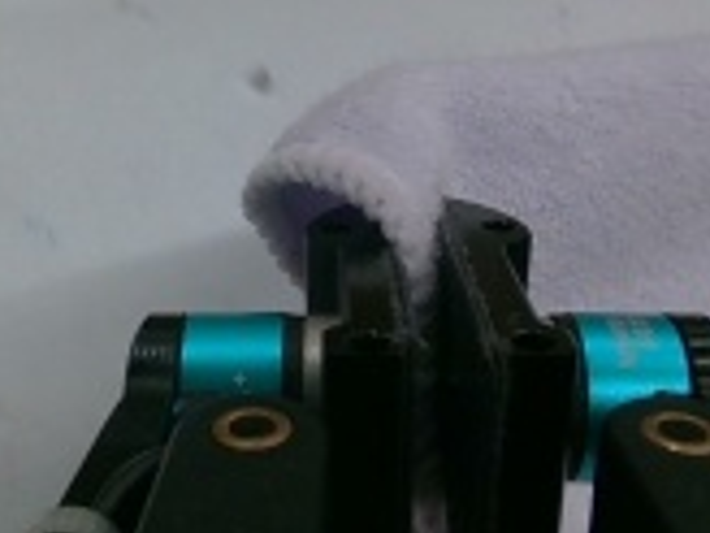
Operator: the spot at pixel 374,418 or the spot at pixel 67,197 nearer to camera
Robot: the spot at pixel 374,418
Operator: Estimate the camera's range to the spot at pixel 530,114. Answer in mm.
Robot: about 172 mm
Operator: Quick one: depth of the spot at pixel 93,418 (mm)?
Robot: about 148 mm
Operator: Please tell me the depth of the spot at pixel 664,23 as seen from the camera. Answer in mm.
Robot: about 242 mm
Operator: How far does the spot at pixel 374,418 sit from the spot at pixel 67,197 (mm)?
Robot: about 108 mm
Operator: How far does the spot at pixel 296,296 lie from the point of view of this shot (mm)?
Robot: about 170 mm
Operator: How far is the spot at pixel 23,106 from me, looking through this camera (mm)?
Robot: about 180 mm
